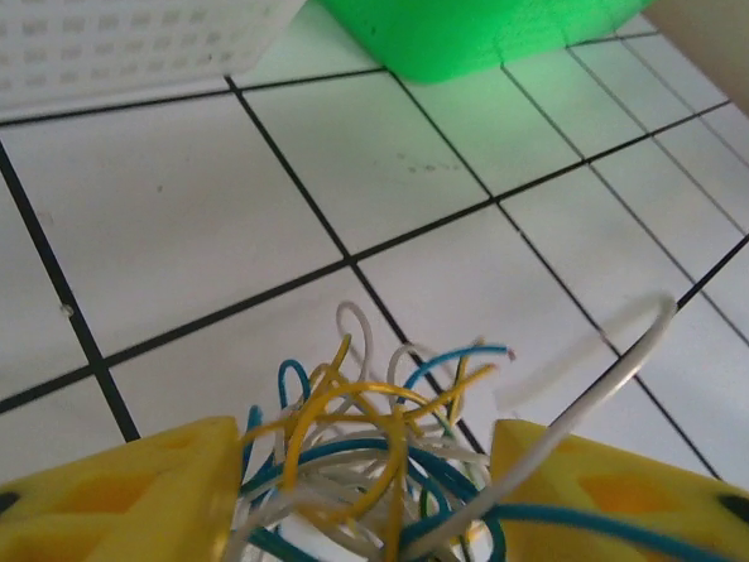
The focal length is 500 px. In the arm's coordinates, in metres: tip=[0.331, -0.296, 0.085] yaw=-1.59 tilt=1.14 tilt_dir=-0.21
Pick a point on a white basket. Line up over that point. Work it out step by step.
White basket: pixel (106, 18)
Where the gripper would land: (269, 510)
Offset right in the image: about -0.080 m
Offset up in the image: about 0.126 m
Image right, in the arm's axes = (cos(yaw), sin(yaw)) = (cos(-1.59), sin(-1.59)) = (-0.019, -1.000)
Image up, in the arm's axes = (-sin(yaw), cos(yaw)) = (1.000, -0.019)
Move = offset right * image right + offset up * image up = -0.080 * (-0.019, -1.000) + 0.126 * (1.000, -0.019) = (0.128, 0.078) m
Goal = tip + move = (0.331, -0.296) + (0.128, 0.078) = (0.459, -0.218) m
Length of the move = sqrt(0.128^2 + 0.078^2) = 0.150 m
Lined up before moving (within 0.02 m)? 0.150 >= 0.02, so no
